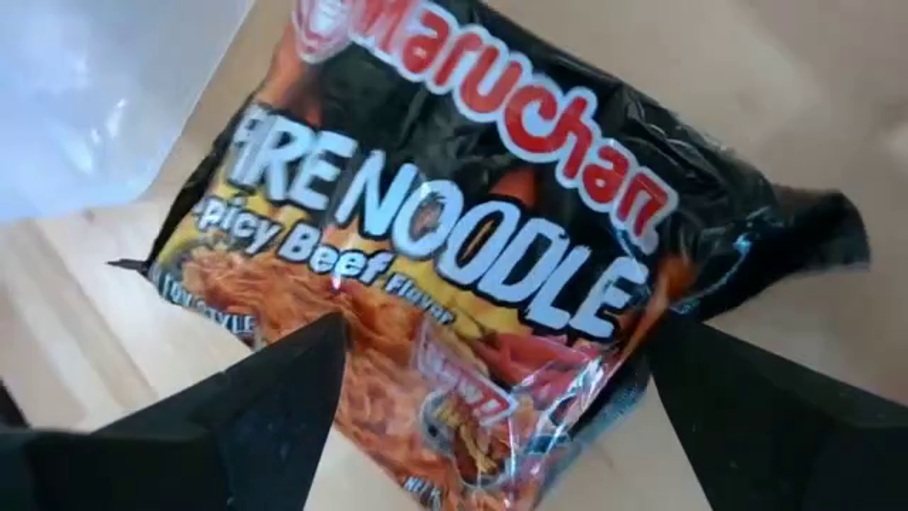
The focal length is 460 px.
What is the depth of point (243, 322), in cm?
10.8
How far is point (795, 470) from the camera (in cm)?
6.5
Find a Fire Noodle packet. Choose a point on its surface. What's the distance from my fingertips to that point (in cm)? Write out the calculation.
Where the fingertips would meet: at (498, 331), depth ≈ 10.9 cm
Fire Noodle packet: at (446, 189), depth ≈ 8.9 cm
Ahead = object depth − fingertip depth = 8.9 − 10.9 = -2.0 cm
Right of the fingertips ≈ -1.2 cm
Down from the fingertips ≈ -3.1 cm
Distance = √(ahead² + right² + down²) = √((-2.0)² + (-1.2)² + (-3.1)²) = 3.9 cm
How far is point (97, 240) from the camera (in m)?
0.195
